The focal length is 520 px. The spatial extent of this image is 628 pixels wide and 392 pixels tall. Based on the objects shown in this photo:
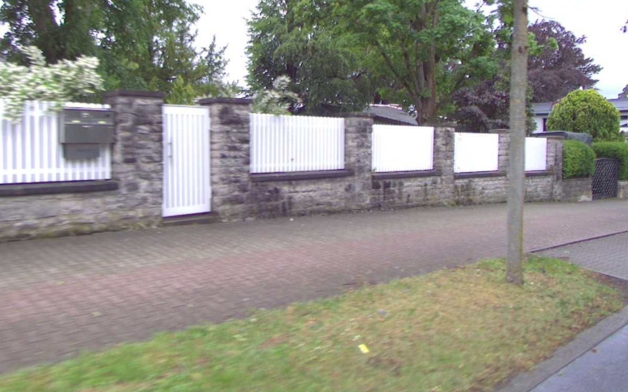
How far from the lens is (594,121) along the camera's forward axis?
3013cm

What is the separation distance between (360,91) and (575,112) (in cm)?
1190

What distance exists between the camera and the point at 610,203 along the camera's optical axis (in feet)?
61.1

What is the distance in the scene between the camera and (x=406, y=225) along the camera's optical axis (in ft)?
32.1

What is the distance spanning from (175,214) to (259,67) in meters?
26.2

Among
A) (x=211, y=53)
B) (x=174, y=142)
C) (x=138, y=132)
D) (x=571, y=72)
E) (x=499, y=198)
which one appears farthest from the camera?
(x=571, y=72)

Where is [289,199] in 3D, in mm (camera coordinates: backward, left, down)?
(-9669, 479, 54)

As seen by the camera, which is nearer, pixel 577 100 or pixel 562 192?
pixel 562 192

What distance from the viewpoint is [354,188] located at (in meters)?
11.1

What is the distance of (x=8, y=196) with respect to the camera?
603cm

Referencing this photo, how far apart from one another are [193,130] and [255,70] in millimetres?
26143

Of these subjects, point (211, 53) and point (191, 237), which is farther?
point (211, 53)

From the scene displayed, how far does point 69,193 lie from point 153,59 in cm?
1951

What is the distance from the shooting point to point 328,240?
774 cm

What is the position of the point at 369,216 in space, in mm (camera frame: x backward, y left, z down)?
(-10470, -1073, 375)

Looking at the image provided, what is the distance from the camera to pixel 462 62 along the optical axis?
21413 millimetres

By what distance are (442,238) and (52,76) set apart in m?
6.50

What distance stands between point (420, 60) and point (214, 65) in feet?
32.2

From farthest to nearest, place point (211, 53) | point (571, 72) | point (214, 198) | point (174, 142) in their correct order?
point (571, 72) > point (211, 53) > point (214, 198) > point (174, 142)

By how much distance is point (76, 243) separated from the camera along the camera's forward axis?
20.4 ft

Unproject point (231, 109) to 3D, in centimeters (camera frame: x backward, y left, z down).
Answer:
(-851, 140, -139)

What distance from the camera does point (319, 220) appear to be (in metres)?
9.43

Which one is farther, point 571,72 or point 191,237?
point 571,72
